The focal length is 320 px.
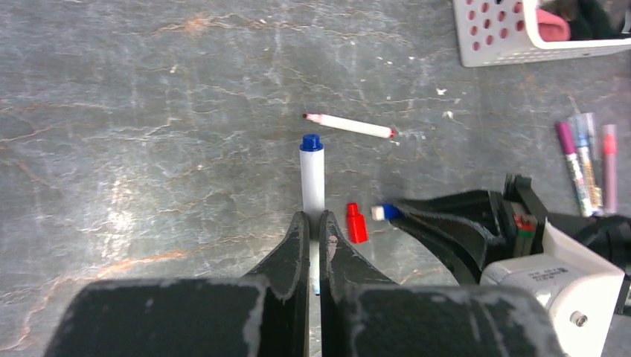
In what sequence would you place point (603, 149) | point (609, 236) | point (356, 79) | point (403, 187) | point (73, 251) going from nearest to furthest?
point (609, 236) < point (73, 251) < point (356, 79) < point (403, 187) < point (603, 149)

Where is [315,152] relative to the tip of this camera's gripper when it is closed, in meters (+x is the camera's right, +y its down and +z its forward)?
(0.000, -0.029, -0.021)

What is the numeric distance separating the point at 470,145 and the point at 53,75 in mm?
355

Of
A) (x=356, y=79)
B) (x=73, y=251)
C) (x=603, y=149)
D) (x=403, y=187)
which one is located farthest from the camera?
(x=603, y=149)

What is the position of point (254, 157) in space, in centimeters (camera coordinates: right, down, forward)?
(-5.2, -1.7, 25.0)

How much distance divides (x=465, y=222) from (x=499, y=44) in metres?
0.180

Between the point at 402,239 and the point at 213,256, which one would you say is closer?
the point at 213,256

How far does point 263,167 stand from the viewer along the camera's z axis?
0.831 ft

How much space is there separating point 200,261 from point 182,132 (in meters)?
0.095

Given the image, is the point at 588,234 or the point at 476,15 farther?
the point at 476,15

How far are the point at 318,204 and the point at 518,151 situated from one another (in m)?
0.326

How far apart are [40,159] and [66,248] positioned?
2.31 inches

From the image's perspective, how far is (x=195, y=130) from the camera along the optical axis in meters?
0.234

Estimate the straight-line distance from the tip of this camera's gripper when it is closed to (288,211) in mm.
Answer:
115

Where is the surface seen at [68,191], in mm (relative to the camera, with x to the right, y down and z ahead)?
(-162, 8, 205)

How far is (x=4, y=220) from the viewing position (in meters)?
0.193

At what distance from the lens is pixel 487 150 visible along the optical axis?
13.68 inches

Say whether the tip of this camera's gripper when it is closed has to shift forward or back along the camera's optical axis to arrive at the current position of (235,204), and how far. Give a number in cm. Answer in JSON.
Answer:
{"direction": "forward", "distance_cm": 9.6}

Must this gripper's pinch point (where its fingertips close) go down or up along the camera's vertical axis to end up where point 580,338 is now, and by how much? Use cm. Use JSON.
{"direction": "down", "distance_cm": 4.1}

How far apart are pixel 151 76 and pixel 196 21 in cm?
5.2

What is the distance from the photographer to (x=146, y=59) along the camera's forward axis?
0.725 ft

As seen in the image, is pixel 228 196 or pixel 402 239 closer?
pixel 228 196

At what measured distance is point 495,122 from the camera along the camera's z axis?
0.352 meters

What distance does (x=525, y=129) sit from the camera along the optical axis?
37.1 centimetres

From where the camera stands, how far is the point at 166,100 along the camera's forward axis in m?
0.226

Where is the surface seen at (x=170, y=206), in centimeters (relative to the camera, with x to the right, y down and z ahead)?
(-10.7, 1.9, 22.8)

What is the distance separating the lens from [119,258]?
216 mm
